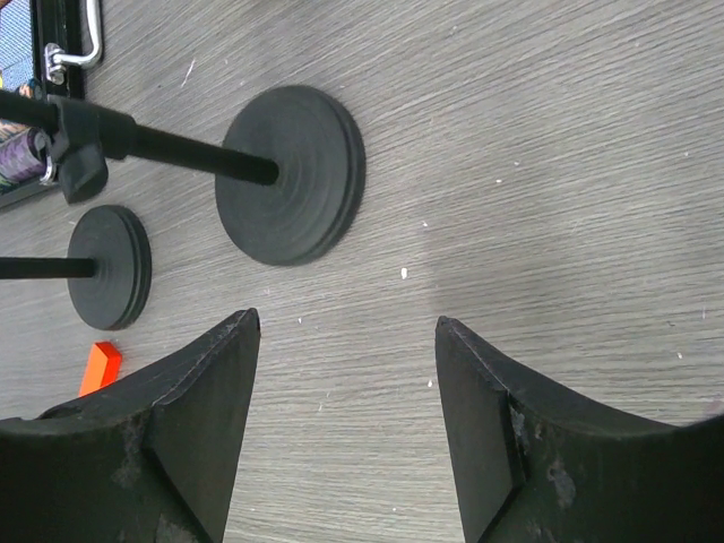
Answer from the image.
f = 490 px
| the surface at (11,338) camera distance (centimeters) | 53.0 |
| the surface at (537,224) camera distance (centimeters) | 23.5 |
| the surface at (605,222) camera distance (centimeters) | 21.9 |
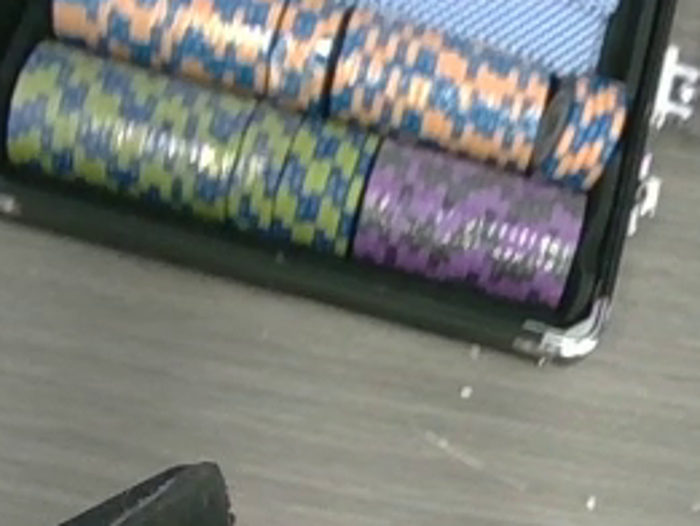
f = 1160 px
| the surface at (620,312) camera distance (centimeters) | 39.5 |
| the surface at (551,111) camera distance (centimeters) | 37.0 |
| the surface at (325,350) camera distance (centimeters) | 38.9 |
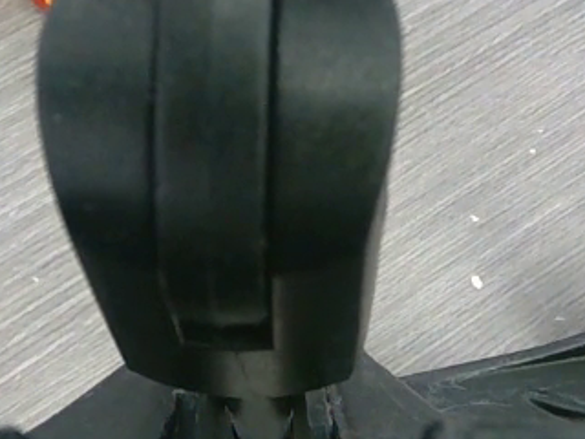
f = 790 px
| the surface at (203,269) camera distance (centimeters) | 5.8 |
| the surface at (170,355) camera distance (centimeters) | 7.2 |
| the surface at (483,169) camera distance (centimeters) | 36.3 |
